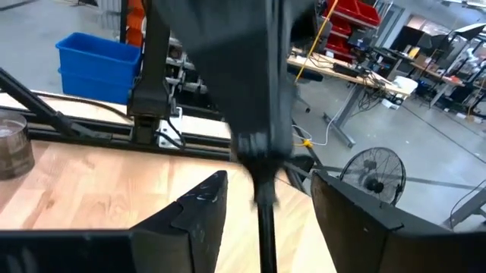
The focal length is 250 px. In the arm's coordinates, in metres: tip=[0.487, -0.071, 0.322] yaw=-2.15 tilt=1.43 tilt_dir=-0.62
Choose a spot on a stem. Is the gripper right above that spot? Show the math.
Stem: pixel (265, 220)
Going straight down, the gripper lands at: (268, 180)
Error right in the image ~ -0.005 m
Error up in the image ~ -0.026 m
Image right, in the arm's axes = (cos(yaw), sin(yaw)) = (cos(-2.15), sin(-2.15)) = (-0.547, -0.837)
Image up, in the arm's axes = (-sin(yaw), cos(yaw)) = (0.837, -0.547)
Move = error right * image right + error up * image up = -0.005 * (-0.547, -0.837) + (-0.026) * (0.837, -0.547) = (-0.019, 0.018) m
Goal = tip + move = (0.487, -0.071) + (-0.019, 0.018) = (0.468, -0.053) m
Length of the move = sqrt((-0.019)**2 + 0.018**2) = 0.026 m
Lined up (within 0.02 m)? 0.026 >= 0.02, so no
